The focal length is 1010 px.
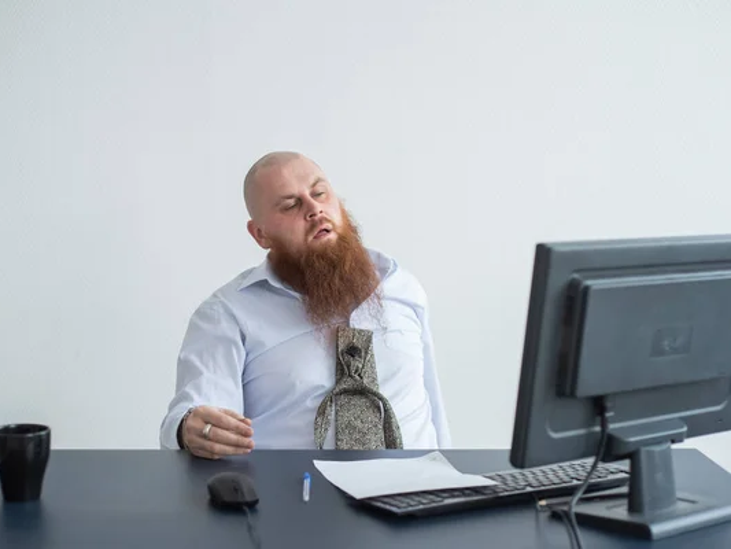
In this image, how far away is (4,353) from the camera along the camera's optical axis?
10.00ft

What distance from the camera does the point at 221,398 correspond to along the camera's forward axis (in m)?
2.19

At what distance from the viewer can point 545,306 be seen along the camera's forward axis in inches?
51.0

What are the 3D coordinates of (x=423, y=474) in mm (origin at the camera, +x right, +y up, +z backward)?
(92, -319, -1612)

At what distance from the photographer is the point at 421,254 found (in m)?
3.25

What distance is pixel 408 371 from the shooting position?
2.37 m

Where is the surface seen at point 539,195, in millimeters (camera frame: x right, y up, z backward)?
(571, 259, -3304)

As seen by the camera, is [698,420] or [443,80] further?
[443,80]

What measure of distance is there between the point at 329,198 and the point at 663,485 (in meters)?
1.32

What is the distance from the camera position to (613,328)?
52.7 inches

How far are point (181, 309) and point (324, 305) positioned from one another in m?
0.88

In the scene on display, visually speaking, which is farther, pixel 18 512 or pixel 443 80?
pixel 443 80

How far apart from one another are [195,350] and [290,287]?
30cm

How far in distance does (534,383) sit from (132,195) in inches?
79.0

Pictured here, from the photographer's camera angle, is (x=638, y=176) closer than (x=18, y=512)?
No

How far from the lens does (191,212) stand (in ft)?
10.1

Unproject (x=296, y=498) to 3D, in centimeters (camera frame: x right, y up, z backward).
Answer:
(-10, -33, -150)

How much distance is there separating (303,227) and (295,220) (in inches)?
1.1

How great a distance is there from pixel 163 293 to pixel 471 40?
4.12 feet

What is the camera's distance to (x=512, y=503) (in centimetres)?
150

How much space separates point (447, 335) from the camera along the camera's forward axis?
329 centimetres
